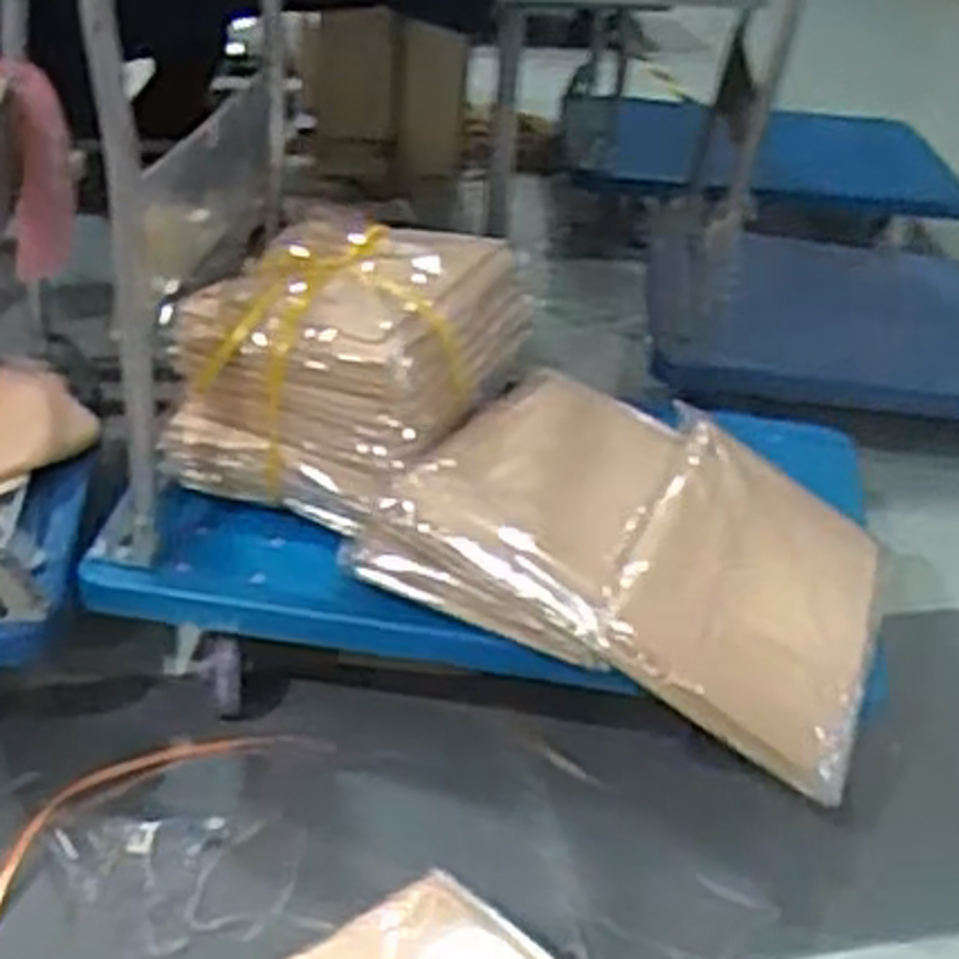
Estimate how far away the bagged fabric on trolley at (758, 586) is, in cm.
145.4
